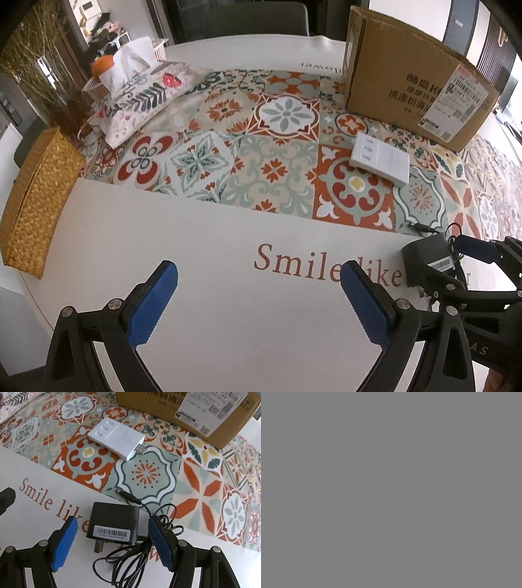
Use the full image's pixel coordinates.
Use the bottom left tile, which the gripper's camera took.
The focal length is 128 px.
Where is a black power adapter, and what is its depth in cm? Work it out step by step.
Position in the image: (113, 521)
Edge pixels: (88, 526), (138, 531)
Apparent size = sqrt((138 - 88)^2 + (531 - 526)^2) = 50 px
Real size: about 5.2 cm
Distance from the camera = focal length * real size / apparent size = 128 * 5.2 / 50 = 13.3 cm
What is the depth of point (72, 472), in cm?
18.3
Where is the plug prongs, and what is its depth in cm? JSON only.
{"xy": [99, 548], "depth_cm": 12.8}
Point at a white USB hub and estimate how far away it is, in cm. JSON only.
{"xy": [117, 438], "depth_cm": 17.7}
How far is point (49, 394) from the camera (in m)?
0.283
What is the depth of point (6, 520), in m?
0.164
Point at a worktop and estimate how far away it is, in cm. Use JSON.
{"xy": [32, 524], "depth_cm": 16.0}
